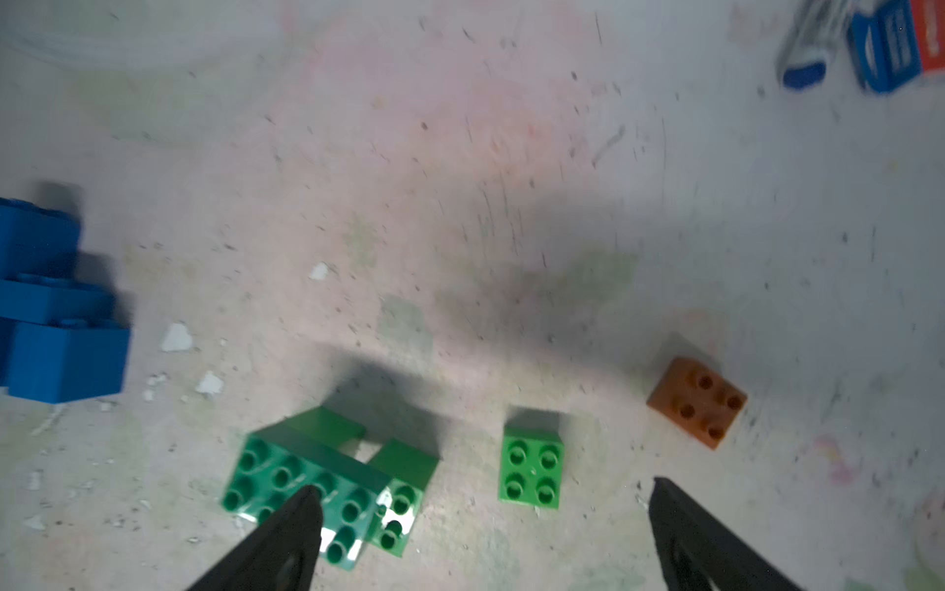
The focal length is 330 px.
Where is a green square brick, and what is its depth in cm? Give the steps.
Location: (283, 460)
Opposite edges: (240, 458), (374, 526)
Size in pixels = √((374 - 240)² + (526 - 458)²) = 150 px
Real size ≈ 6.3 cm
Distance from the camera = focal length × real size / size in pixels = 330 × 6.3 / 150 = 13.9 cm
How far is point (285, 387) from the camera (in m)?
0.20
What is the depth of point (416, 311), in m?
0.20
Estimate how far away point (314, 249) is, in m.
0.21
